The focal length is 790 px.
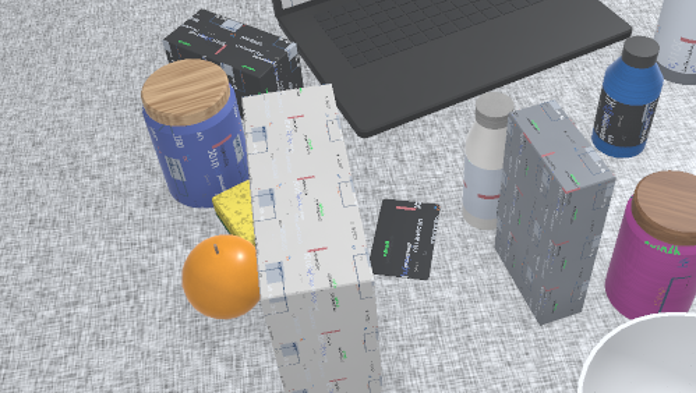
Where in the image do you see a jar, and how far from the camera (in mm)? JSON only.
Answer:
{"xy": [195, 130], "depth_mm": 669}

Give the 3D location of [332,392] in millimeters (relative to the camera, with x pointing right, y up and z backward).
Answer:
(-10, -124, -509)

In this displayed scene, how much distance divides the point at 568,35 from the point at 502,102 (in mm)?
287

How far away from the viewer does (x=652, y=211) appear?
55.9cm

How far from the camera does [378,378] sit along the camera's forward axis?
50.5 centimetres

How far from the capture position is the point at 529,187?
0.576 meters

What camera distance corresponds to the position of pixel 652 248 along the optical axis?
0.564 metres

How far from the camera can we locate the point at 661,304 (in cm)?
60.3

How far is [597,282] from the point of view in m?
0.663

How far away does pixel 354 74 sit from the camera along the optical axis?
0.844 meters

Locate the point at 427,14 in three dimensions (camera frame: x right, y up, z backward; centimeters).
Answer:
(9.2, 21.0, -90.5)

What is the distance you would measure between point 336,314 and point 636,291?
10.89 inches

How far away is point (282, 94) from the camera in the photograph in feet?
1.745
